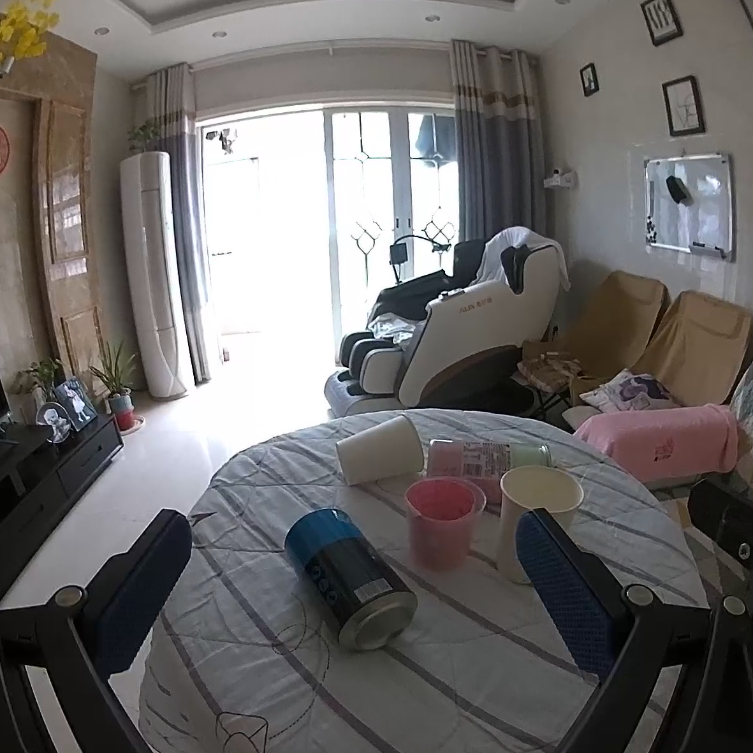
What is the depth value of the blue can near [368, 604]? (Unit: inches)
Its depth is about 9in.

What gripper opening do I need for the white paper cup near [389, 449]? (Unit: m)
roughly 0.06m

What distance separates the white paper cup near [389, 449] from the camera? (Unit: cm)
The white paper cup near [389, 449] sits about 43cm away.

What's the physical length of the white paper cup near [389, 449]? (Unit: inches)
My estimate is 4in.

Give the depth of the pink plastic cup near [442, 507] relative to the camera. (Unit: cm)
That's 35cm.

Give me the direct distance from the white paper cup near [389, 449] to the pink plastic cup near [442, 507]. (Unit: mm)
Roughly 102mm.

